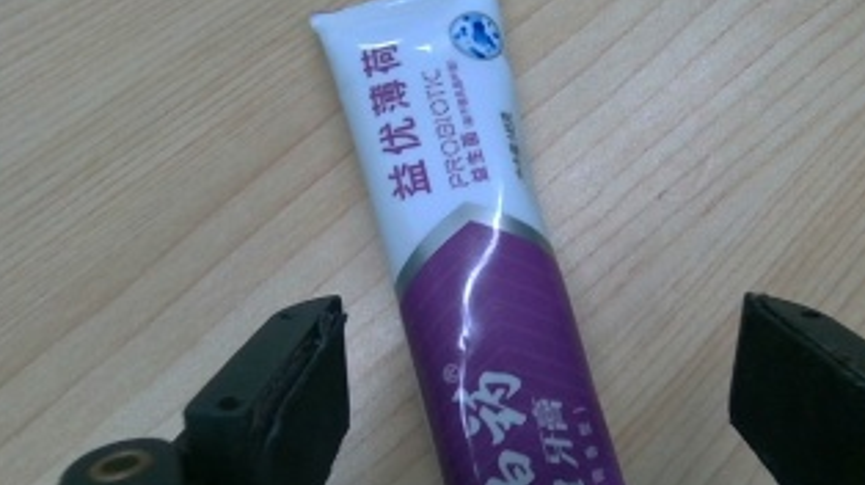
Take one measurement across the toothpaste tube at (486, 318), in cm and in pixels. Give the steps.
Real size ≈ 3.3 cm
Endpoints: (409, 338), (567, 298)
Size in pixels = √((567 - 409)² + (338 - 298)²) = 163 px
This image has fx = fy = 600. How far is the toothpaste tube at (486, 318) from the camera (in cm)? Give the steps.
Depth = focal length × real size / size in pixels = 600 × 3.3 / 163 = 12.1 cm
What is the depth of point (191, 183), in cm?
14.2
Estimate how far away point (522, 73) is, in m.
0.147
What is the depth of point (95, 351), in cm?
13.6
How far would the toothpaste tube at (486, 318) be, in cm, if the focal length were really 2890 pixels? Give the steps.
Depth = focal length × real size / size in pixels = 2890 × 3.3 / 163 = 58.5 cm
